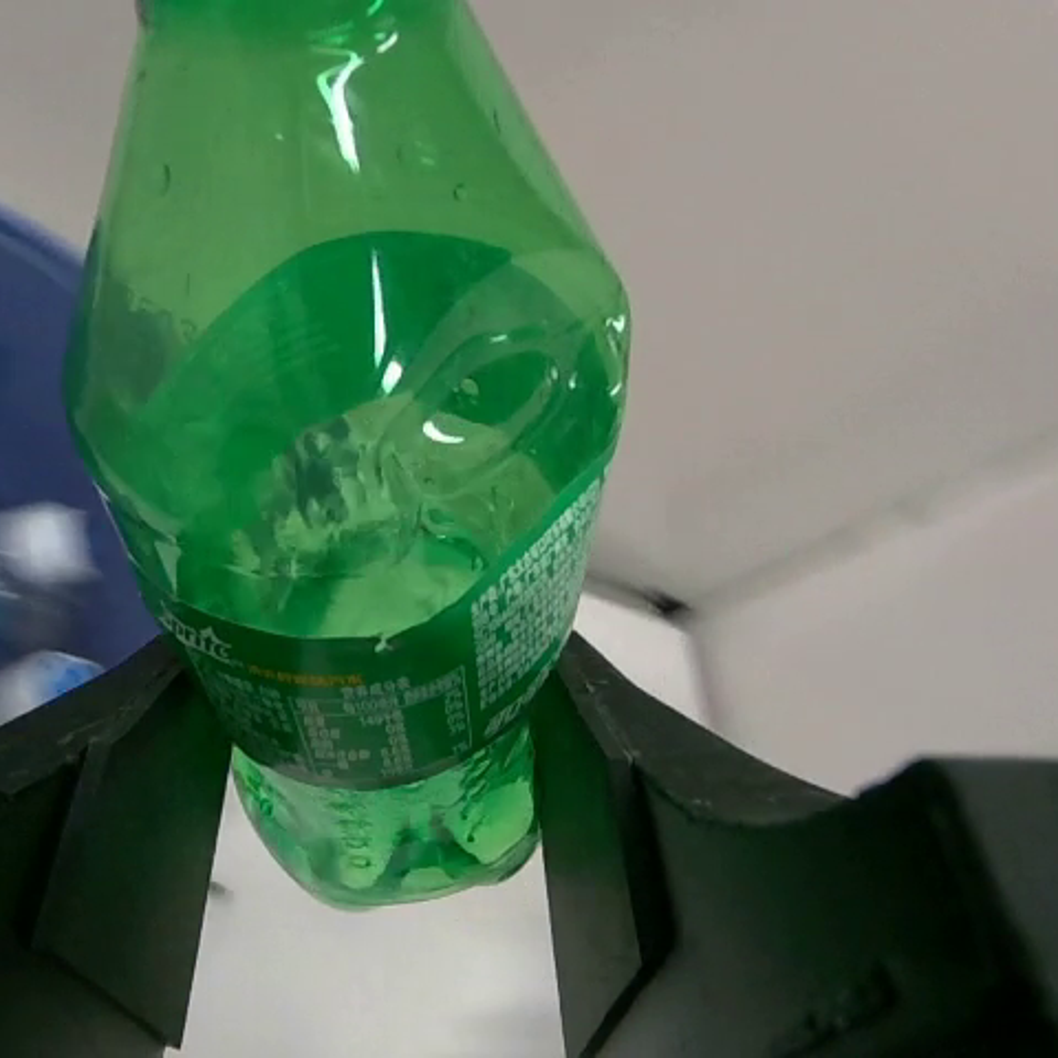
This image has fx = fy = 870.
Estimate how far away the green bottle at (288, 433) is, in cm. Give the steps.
Real size ≈ 5.3 cm
Opposite edges: (70, 394), (601, 490)
Size in pixels = √((601 − 70)² + (490 − 394)²) = 540 px
Distance = focal length × real size / size in pixels = 870 × 5.3 / 540 = 8.5 cm
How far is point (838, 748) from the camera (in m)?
0.822
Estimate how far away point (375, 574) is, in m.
0.085
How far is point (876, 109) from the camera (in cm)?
48.8
